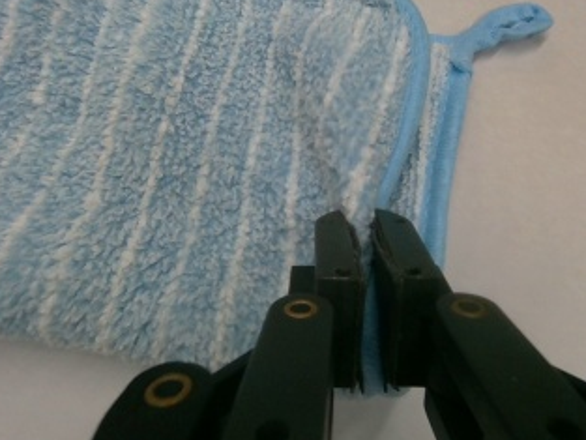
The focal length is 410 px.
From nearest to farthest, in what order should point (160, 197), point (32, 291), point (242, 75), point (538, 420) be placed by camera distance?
point (538, 420), point (32, 291), point (160, 197), point (242, 75)

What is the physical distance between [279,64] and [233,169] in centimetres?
5.0

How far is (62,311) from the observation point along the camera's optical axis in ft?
0.345

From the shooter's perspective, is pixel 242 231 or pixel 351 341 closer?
pixel 351 341

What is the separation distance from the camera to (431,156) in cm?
12.8

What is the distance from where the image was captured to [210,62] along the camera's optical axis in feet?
0.512

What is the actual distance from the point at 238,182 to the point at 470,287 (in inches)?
3.21

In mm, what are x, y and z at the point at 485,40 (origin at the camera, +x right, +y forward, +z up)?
(78, 159, 73)

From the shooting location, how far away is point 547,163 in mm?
144

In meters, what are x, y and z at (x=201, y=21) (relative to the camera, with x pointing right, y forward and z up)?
(-0.036, 0.164, 0.079)

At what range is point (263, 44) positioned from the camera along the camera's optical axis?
160 mm

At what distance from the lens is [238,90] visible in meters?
0.149

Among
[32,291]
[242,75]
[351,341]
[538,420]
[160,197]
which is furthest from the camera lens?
[242,75]

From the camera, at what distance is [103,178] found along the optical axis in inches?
5.13

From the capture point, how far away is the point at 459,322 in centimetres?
6.4

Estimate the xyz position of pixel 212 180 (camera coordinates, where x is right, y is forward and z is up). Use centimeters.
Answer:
(-2.5, 13.0, 1.2)

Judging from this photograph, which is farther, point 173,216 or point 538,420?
point 173,216

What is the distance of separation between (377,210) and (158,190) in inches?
2.69

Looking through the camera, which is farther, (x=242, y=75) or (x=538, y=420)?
(x=242, y=75)

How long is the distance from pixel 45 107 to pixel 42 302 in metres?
0.076

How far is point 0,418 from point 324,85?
13.5 centimetres

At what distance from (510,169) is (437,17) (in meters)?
0.076

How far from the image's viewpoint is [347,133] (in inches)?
4.76
